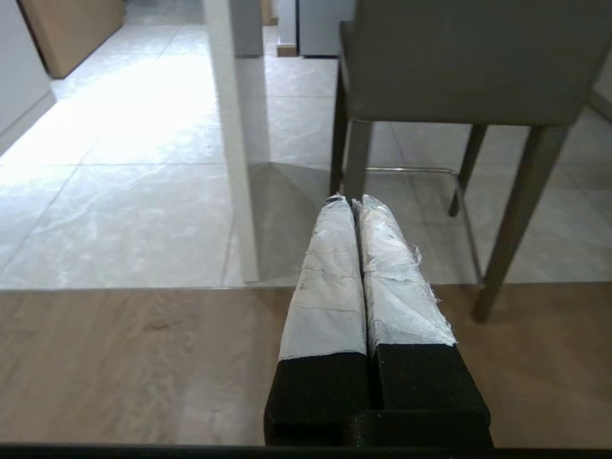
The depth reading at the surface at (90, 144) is 1.6 m.
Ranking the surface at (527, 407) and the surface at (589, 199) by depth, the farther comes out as the surface at (589, 199).
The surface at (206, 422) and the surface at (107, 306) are 0.4 m apart.
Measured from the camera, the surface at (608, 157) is 1.6 m away.
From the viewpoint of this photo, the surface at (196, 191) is 1.4 m away.
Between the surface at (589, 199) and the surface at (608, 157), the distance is 0.3 m.
